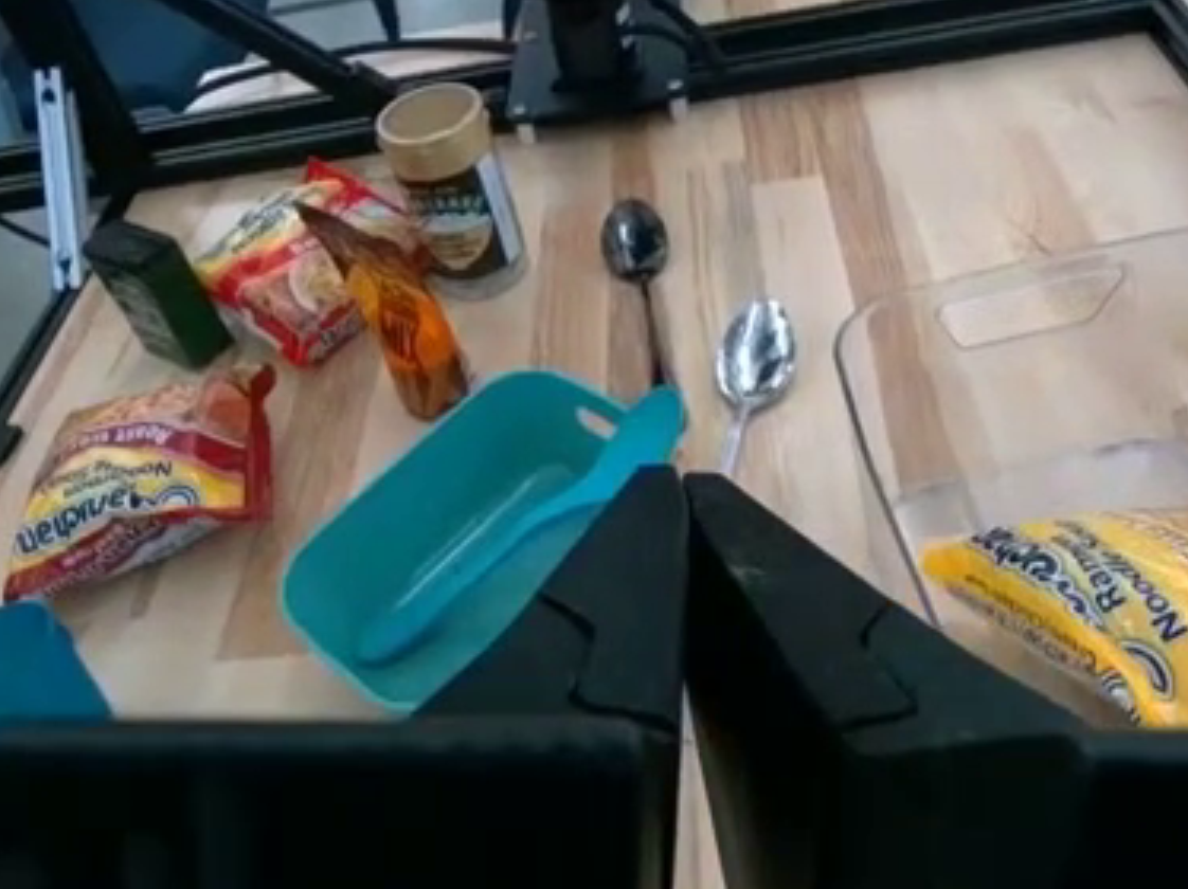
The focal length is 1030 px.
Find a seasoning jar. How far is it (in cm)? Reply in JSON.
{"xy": [436, 141], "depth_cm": 53.6}
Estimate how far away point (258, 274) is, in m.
0.583
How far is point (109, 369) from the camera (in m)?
0.624
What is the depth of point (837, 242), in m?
0.585
